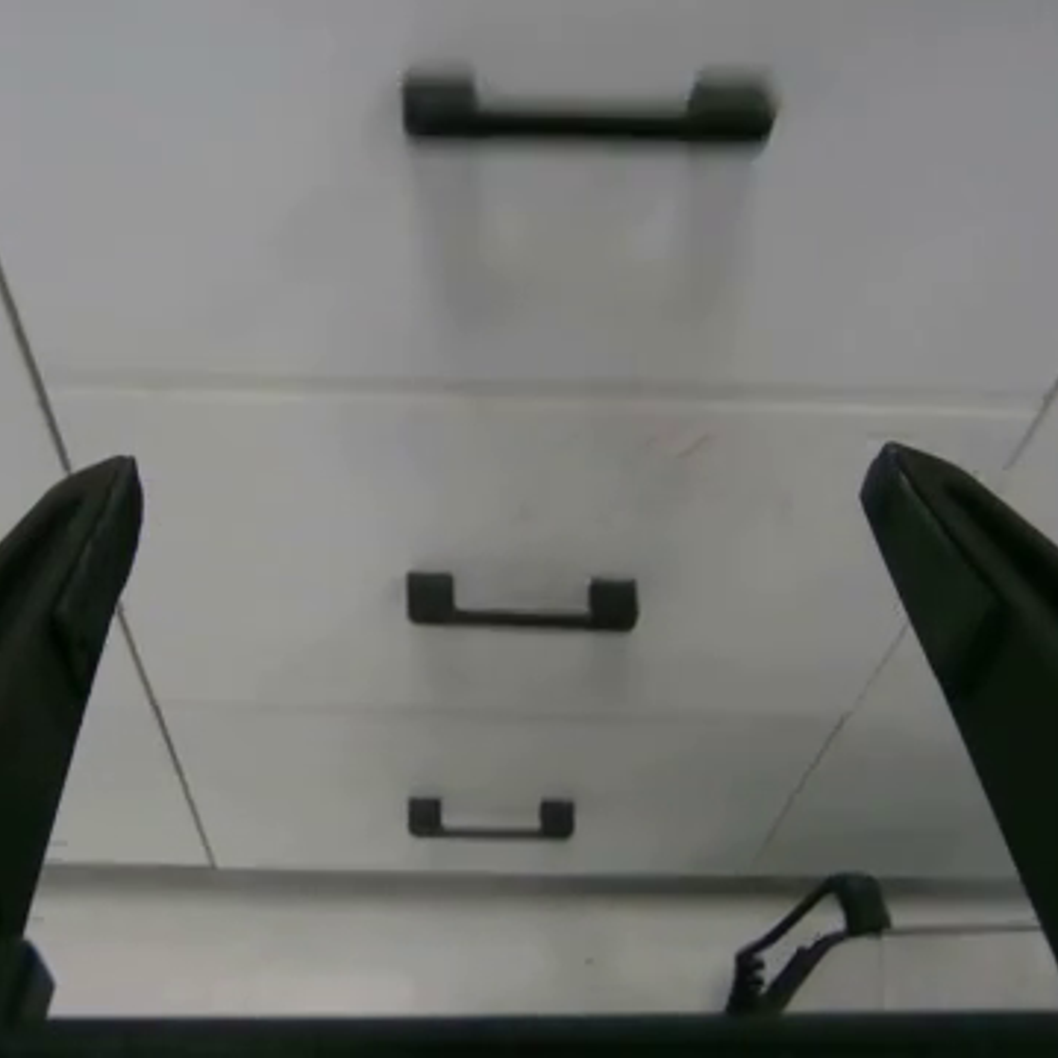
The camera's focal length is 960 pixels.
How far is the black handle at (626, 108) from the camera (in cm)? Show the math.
Physical size ~ 10.5 cm
Endpoints: (404, 108), (774, 108)
Size in the image = 774 - 404 = 370 px
Distance = focal length * physical size / size in the image = 960 * 10.5 / 370 = 27.2 cm
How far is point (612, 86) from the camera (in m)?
0.277
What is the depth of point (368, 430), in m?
0.369
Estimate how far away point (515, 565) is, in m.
0.425
